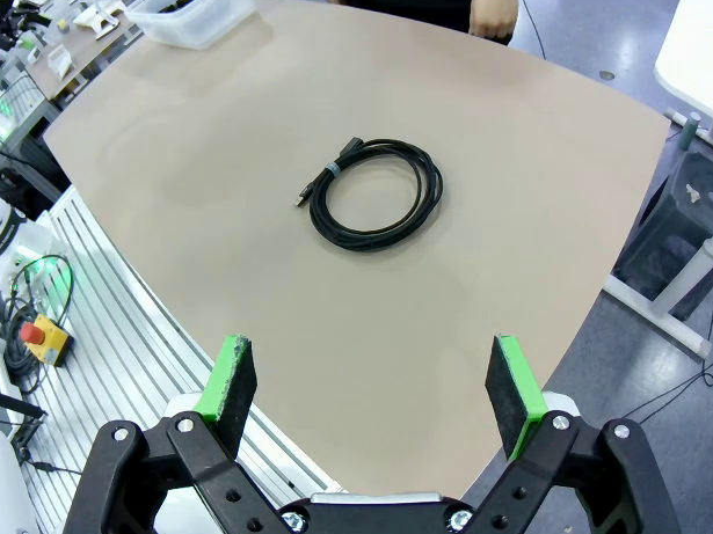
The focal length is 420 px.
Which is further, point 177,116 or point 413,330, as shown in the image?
point 177,116

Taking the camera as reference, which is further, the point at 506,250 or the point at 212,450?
the point at 506,250

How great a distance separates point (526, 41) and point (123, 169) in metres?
1.982

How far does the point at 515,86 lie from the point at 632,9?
2305 mm

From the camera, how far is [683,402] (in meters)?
0.970

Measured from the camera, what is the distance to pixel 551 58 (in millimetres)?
1711

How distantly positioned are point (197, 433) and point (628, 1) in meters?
2.952

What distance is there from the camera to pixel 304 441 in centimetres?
37.4

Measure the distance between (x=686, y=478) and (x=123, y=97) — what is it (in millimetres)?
1827

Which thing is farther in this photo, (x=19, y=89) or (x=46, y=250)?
(x=19, y=89)

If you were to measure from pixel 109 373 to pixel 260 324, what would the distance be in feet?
1.331

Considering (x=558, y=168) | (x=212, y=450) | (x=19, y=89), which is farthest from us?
(x=19, y=89)

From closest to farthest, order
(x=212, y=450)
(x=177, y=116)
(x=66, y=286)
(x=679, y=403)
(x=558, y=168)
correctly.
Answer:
(x=212, y=450) < (x=558, y=168) < (x=177, y=116) < (x=66, y=286) < (x=679, y=403)

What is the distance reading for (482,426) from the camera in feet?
1.127

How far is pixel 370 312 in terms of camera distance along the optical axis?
1.373ft

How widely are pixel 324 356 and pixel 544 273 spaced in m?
0.235

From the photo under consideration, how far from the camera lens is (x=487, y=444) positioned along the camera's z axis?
1.100 ft

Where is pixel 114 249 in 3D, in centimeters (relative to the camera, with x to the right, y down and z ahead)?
(-50.2, -3.7, 77.1)

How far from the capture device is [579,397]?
1.086m

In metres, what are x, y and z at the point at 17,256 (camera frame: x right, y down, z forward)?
(-0.780, -0.027, 0.744)

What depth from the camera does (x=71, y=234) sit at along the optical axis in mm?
843

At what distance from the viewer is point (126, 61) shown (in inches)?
34.41

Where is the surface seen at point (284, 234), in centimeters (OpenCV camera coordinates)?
(-8.4, -3.8, 48.8)
